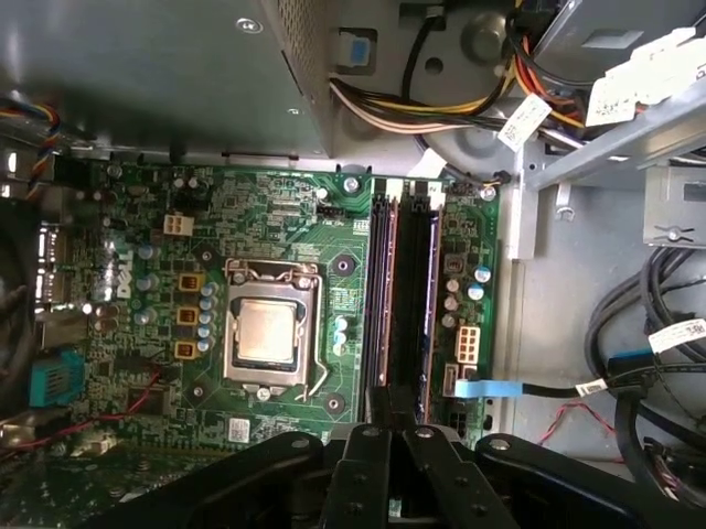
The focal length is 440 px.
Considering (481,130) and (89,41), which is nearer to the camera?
(89,41)

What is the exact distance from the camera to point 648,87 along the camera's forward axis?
116 millimetres

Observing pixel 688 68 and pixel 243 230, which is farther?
pixel 243 230

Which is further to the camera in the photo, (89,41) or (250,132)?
(250,132)

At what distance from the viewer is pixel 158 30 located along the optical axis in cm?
11.3

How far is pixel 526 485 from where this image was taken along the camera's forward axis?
10.0 centimetres

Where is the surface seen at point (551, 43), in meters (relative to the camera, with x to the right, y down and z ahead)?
(0.080, -0.092, 0.175)

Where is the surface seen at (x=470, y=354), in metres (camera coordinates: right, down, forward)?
(0.059, 0.043, 0.221)

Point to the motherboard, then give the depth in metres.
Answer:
(275, 277), 0.235 metres

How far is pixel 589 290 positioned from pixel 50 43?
0.264 m

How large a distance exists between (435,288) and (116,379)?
0.184 metres

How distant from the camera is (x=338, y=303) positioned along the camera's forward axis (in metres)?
0.236

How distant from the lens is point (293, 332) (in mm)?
232

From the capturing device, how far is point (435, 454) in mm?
106

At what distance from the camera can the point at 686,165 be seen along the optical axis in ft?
0.605

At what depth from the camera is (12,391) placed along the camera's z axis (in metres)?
0.185

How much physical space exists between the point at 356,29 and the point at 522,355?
207 mm

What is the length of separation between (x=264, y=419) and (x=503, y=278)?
153mm
